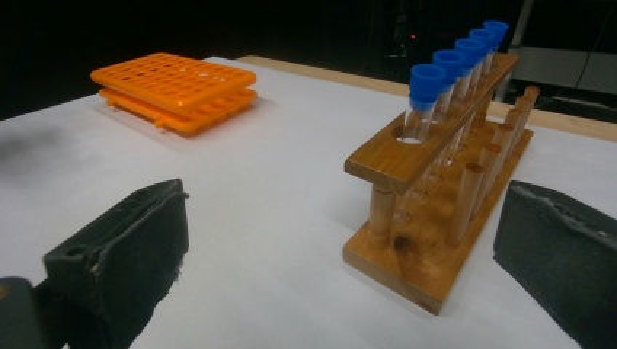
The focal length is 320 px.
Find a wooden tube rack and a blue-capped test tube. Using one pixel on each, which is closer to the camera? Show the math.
Wooden tube rack: pixel (397, 250), depth ≈ 20.4 cm
Blue-capped test tube: pixel (427, 77), depth ≈ 15.1 cm
Comparison: 15.1 < 20.4
Closer to the camera: blue-capped test tube
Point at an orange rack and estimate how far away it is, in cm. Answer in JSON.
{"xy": [186, 92], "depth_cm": 37.8}
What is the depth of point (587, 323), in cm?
6.2
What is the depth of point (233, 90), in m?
0.398
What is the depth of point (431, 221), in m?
0.224
